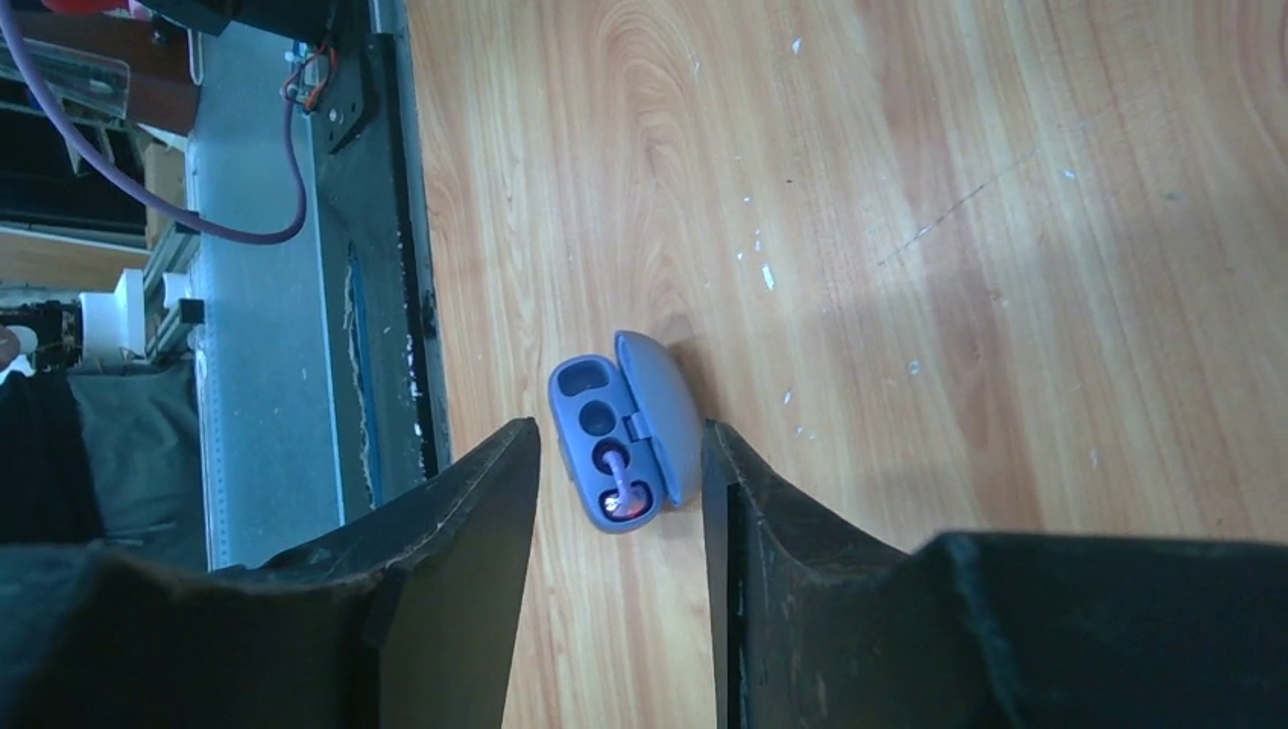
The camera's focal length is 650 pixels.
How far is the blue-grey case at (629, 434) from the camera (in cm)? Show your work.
Physical size ~ 5.7 cm
Edge pixels: (593, 356), (661, 502)
Apparent size = sqrt((661 - 593)**2 + (502 - 356)**2) = 161 px
Distance = focal length * physical size / apparent size = 650 * 5.7 / 161 = 23.0 cm
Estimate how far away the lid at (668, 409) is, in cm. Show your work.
Physical size ~ 2.3 cm
Edge pixels: (632, 426), (693, 398)
Apparent size = sqrt((693 - 632)**2 + (426 - 398)**2) = 67 px
Distance = focal length * physical size / apparent size = 650 * 2.3 / 67 = 22.3 cm
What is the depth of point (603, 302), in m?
0.262
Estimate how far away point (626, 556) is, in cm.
25.3
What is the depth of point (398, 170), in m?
0.405
